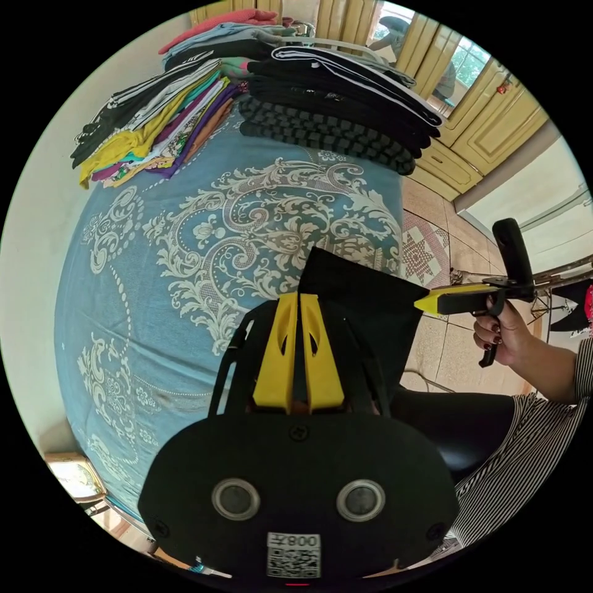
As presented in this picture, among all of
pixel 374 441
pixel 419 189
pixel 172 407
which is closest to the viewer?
pixel 374 441

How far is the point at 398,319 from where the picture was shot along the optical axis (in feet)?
0.845

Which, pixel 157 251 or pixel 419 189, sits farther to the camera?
pixel 419 189

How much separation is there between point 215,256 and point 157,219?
192 millimetres

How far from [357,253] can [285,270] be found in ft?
0.396

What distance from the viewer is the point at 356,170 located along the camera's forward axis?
28.4 centimetres

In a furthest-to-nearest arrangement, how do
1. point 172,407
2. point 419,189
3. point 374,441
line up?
1. point 419,189
2. point 172,407
3. point 374,441

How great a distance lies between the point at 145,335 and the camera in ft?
0.835

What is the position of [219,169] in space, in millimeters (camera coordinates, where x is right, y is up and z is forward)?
(-167, 282, 285)

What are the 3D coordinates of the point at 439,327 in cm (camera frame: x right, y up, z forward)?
(94.2, -17.3, 91.9)

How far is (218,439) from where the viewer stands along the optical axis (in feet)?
0.142

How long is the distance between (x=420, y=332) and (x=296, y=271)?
1.020m

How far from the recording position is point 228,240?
0.272 meters

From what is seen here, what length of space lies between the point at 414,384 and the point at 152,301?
133.0 cm

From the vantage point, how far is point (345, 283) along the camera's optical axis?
0.860 feet

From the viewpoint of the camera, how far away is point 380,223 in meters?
0.274

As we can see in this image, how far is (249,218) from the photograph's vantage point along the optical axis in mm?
275

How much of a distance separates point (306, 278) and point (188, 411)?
321mm

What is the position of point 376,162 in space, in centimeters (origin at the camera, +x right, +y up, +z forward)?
(17.3, 30.7, 28.5)

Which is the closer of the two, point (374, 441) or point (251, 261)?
point (374, 441)

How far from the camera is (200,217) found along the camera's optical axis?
27.4 centimetres

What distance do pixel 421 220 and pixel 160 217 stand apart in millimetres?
1360
